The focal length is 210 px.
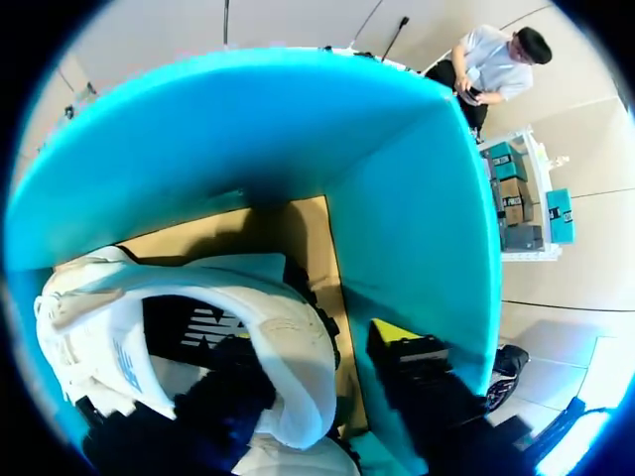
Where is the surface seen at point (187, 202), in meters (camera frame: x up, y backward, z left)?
(0.024, -0.097, 0.083)

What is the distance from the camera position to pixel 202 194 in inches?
3.72

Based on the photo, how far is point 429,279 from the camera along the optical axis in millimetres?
79

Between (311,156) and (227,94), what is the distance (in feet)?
0.17

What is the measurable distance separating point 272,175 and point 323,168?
2.7 cm

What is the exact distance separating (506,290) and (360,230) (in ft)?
6.49

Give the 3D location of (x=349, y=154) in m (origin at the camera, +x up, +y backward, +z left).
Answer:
(0.043, -0.093, -0.009)

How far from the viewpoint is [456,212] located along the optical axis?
0.06 m

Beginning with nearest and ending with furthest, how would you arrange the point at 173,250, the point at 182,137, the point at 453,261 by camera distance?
the point at 182,137 < the point at 453,261 < the point at 173,250

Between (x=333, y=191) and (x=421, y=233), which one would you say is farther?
(x=333, y=191)

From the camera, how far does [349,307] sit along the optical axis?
0.17m

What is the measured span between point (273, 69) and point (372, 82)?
26mm

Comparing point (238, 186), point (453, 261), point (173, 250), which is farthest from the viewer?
point (173, 250)

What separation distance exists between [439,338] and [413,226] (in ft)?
0.17

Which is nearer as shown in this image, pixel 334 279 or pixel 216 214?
pixel 216 214

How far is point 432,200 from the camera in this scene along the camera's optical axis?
0.07 meters

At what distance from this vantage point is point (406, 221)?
0.09 m

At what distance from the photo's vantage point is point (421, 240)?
0.08 m

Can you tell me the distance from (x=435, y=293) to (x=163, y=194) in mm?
131

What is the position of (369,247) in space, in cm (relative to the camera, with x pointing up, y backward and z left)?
(-0.2, -12.0, -2.2)

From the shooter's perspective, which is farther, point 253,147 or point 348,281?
point 348,281

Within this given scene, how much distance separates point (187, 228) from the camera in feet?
0.45

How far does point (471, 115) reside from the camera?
2.530 feet
